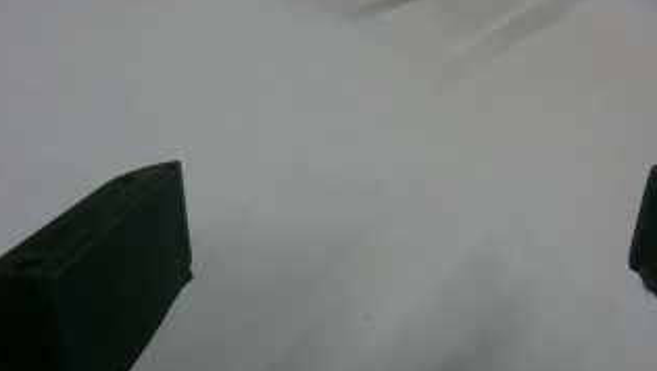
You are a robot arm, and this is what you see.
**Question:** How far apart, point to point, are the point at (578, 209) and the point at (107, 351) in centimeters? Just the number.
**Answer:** 17.2

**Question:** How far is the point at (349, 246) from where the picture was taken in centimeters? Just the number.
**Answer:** 15.7

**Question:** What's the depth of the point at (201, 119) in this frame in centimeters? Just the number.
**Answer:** 18.9

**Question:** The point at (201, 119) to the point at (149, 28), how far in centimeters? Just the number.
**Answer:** 7.1

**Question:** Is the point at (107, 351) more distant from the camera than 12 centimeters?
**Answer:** No

